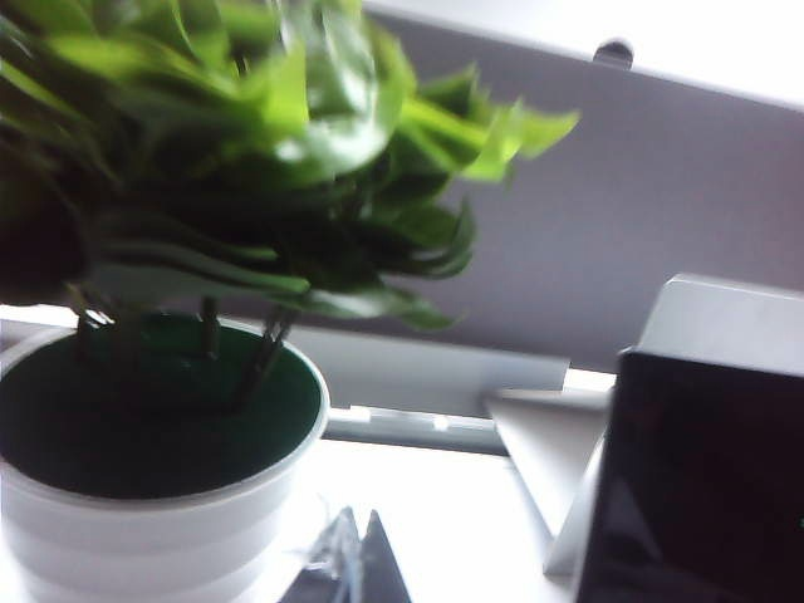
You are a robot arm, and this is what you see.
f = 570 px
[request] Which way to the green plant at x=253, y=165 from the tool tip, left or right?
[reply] I'm going with left.
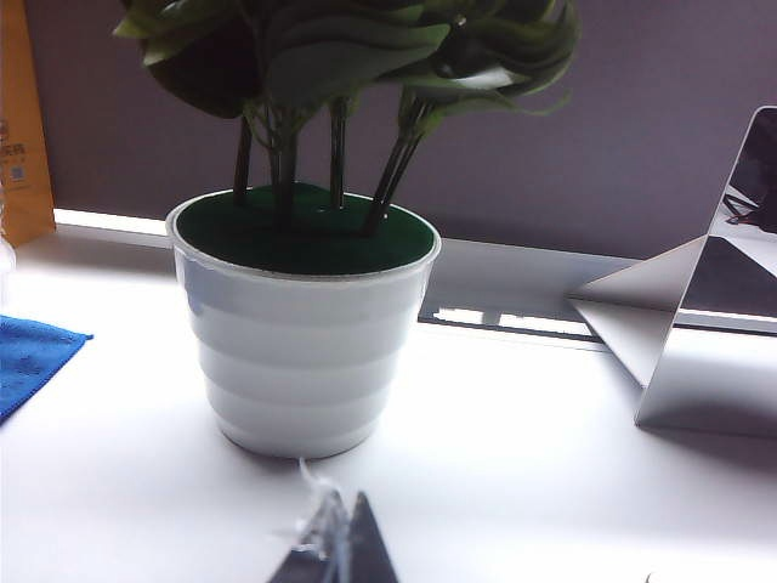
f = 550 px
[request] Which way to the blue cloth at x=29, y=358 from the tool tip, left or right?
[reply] I'm going with left.
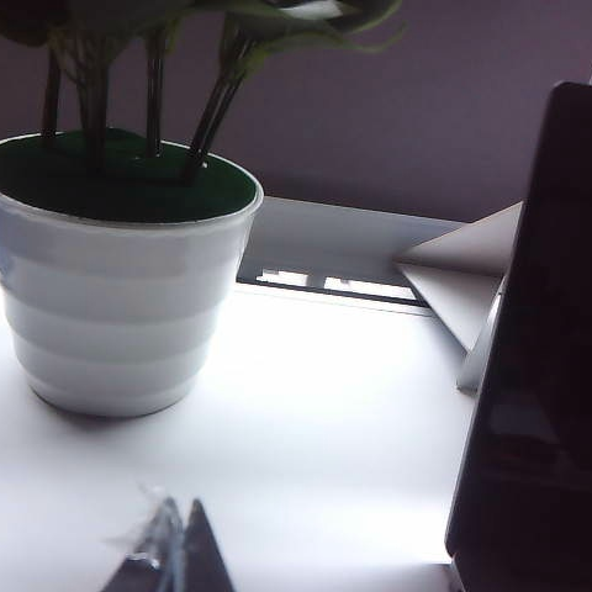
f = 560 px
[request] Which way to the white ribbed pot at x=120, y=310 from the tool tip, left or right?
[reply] I'm going with left.
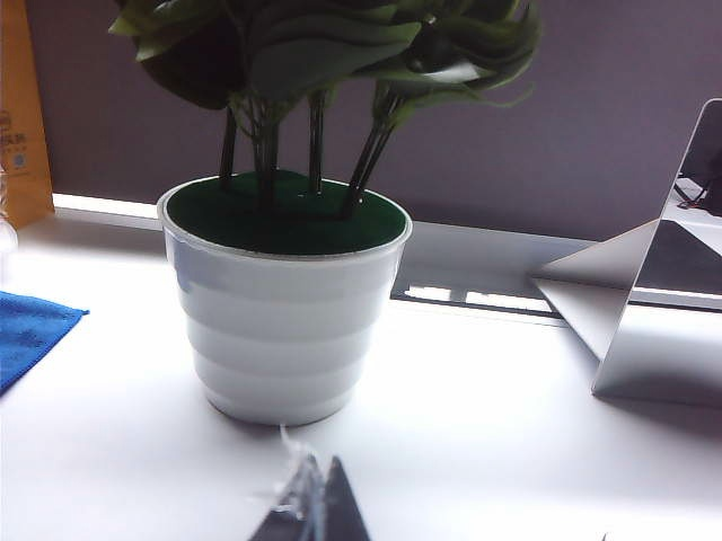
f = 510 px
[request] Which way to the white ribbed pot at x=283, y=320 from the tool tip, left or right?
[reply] I'm going with left.
